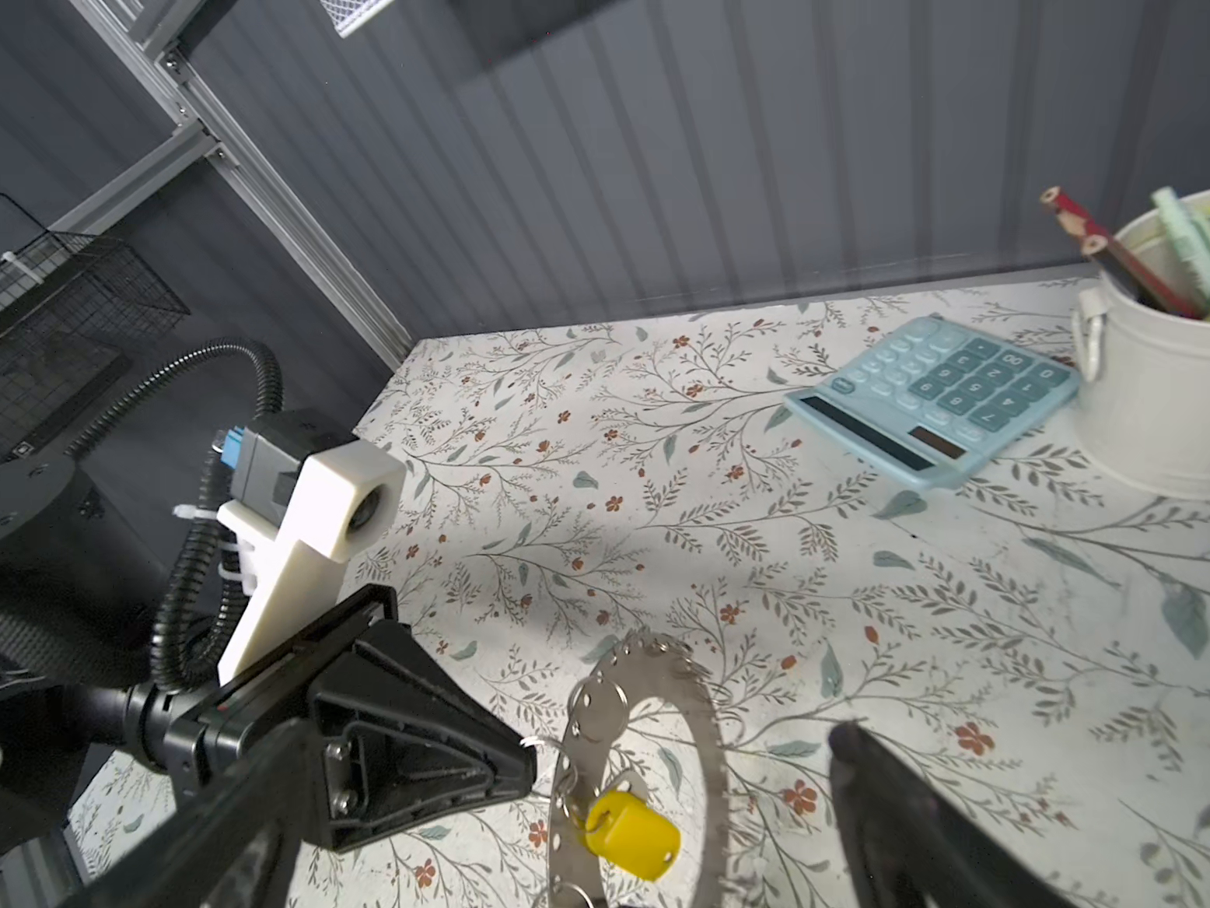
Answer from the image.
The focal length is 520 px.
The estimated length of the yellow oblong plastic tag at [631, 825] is 3.7 centimetres.
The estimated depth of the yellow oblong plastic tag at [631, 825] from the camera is 18.4 centimetres.
